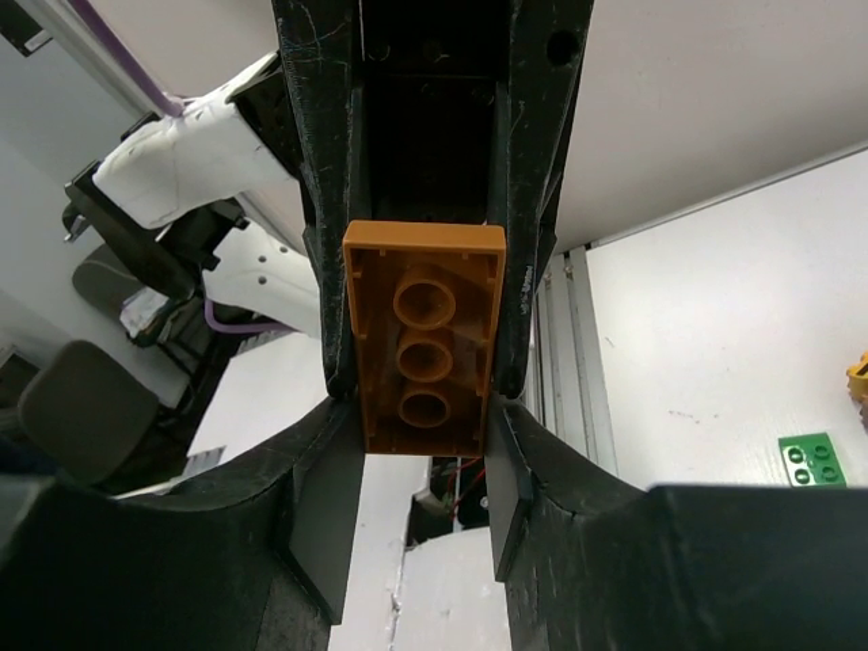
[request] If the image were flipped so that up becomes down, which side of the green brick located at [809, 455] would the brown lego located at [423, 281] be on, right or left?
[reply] left
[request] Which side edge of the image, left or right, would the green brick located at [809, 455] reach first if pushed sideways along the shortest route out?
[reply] right
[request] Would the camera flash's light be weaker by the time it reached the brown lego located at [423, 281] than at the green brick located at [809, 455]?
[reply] no
